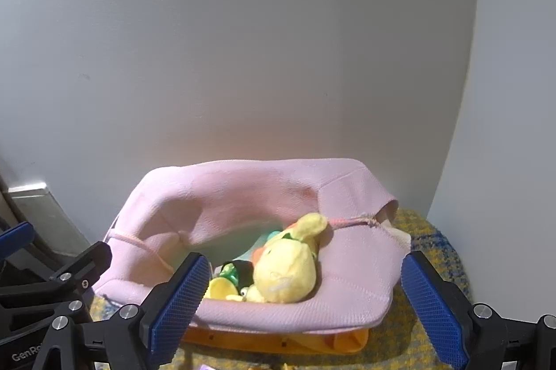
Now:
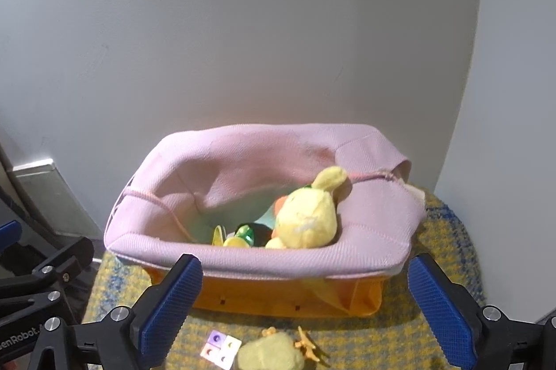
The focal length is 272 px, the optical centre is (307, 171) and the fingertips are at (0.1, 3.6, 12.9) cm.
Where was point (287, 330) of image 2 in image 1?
[274, 366]
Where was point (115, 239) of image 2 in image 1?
[101, 285]
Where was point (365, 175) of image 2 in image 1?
[347, 222]
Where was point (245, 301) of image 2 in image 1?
[232, 339]
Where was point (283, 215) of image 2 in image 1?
[260, 270]
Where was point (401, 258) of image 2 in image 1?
[380, 315]
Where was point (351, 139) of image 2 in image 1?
[335, 177]
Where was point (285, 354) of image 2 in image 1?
out of view
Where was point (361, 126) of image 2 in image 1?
[346, 161]
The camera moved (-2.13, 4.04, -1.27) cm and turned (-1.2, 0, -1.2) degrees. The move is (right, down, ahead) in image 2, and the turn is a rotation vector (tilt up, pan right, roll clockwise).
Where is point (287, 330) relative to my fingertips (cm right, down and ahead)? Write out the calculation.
Match in image 1: (274, 366)
Lens distortion: too large to triangulate
Estimated depth ≈ 28.6 cm
Right of the camera ≈ -2.4 cm
Down from the camera ≈ 19.2 cm
From the fingertips = (right, down, depth) - fingertips = (-2.4, 19.2, 28.6) - (0.1, 3.6, 12.9) = (-2.5, 15.6, 15.7) cm
Would closing now pinch that exact spot? no
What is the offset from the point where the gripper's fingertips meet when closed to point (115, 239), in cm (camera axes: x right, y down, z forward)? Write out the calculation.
Match in image 1: (101, 285)
Lens distortion: too large to triangulate
Estimated depth ≈ 22.2 cm
Right of the camera ≈ -19.8 cm
Down from the camera ≈ 7.1 cm
From the fingertips = (right, down, depth) - fingertips = (-19.8, 7.1, 22.2) - (0.1, 3.6, 12.9) = (-19.9, 3.5, 9.3) cm
Would closing now pinch that exact spot? no
